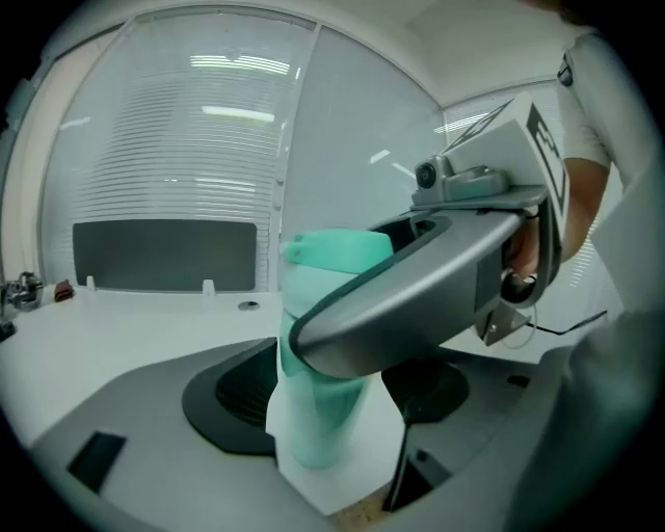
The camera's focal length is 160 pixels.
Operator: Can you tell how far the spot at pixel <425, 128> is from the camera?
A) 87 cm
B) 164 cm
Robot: A)
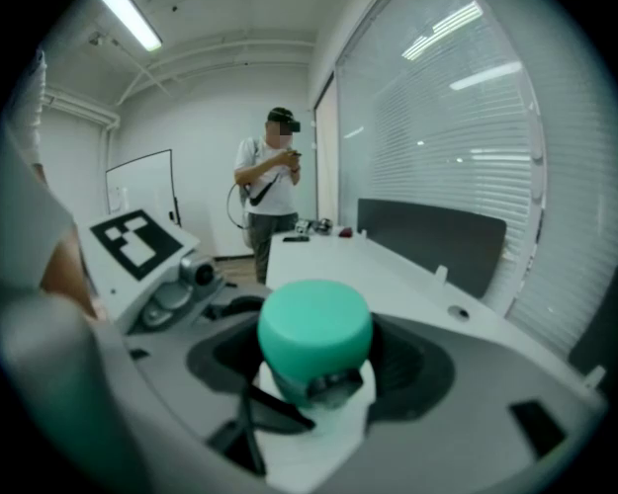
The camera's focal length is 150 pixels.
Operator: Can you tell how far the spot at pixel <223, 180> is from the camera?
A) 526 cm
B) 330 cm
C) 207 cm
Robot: C)
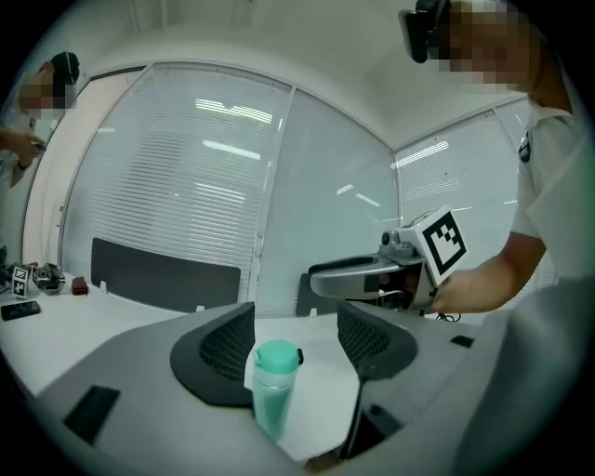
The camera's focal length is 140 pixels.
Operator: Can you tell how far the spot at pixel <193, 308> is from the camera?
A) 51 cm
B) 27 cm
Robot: A)
